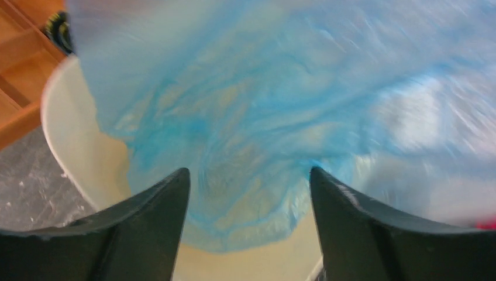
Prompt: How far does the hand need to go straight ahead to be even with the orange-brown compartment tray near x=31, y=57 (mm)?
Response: 240 millimetres

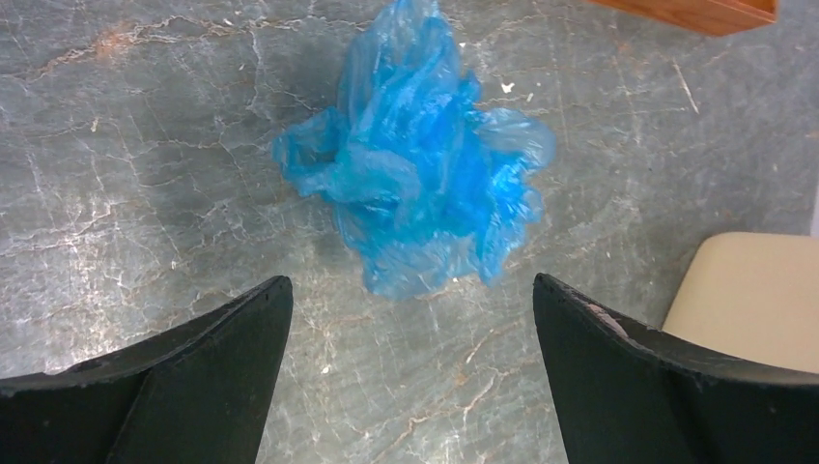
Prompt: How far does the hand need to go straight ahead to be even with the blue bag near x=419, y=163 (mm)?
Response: 55 millimetres

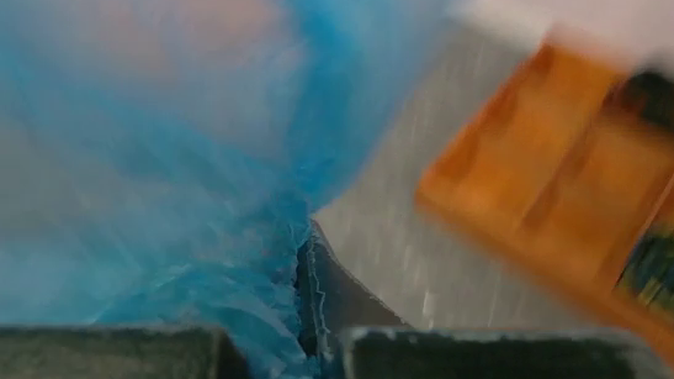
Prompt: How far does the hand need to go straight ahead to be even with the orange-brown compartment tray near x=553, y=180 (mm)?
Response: 216 millimetres

